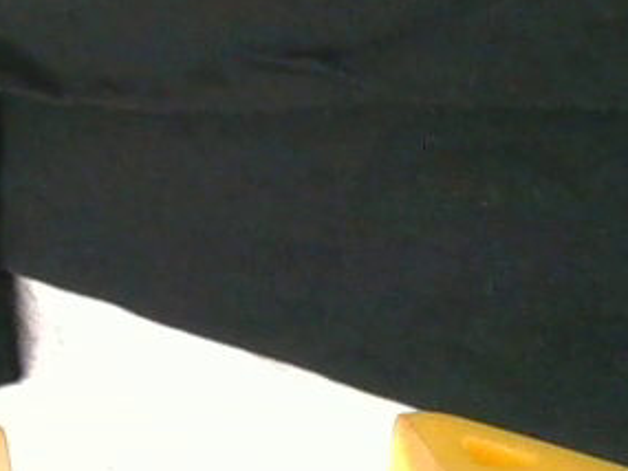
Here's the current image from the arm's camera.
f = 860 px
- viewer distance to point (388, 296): 22.5 cm
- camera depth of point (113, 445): 30.2 cm
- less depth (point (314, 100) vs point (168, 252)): point (314, 100)
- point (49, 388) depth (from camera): 32.0 cm
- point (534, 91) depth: 19.4 cm
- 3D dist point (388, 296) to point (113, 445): 13.0 cm
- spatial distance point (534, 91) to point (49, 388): 21.3 cm
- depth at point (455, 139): 20.7 cm
